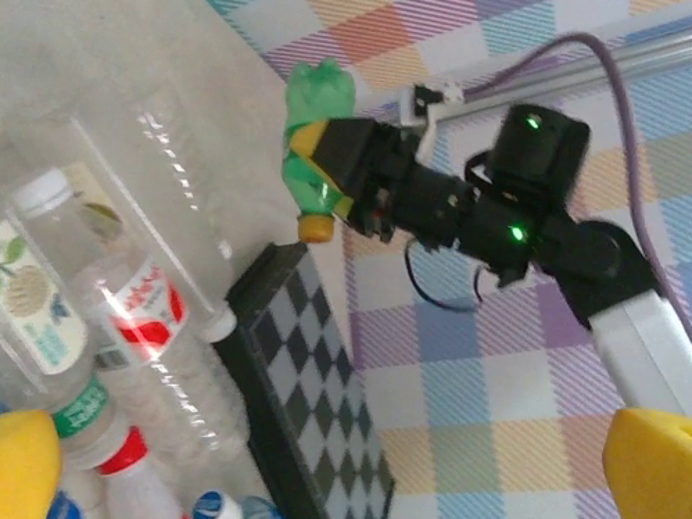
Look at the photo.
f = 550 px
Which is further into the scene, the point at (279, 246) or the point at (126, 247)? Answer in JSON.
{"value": "point at (279, 246)"}
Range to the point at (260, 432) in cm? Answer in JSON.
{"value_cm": 48.4}
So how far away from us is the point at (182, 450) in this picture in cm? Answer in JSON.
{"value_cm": 36.4}
